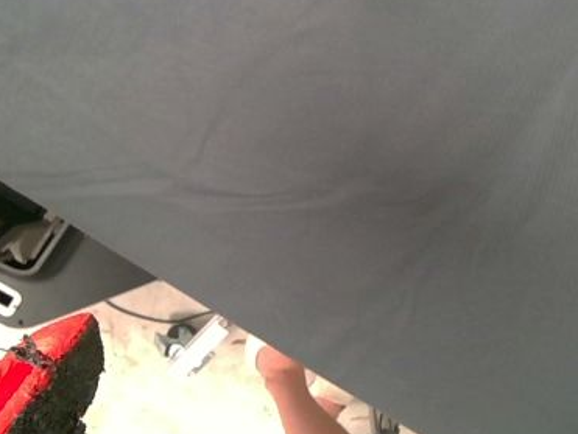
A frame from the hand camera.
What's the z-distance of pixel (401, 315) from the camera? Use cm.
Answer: 38.3 cm
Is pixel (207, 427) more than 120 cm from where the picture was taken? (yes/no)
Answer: yes
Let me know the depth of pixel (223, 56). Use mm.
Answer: 309 mm
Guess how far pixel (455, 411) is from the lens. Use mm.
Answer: 420 mm
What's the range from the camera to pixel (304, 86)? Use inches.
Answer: 12.4 in
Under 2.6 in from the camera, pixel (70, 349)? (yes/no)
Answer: no
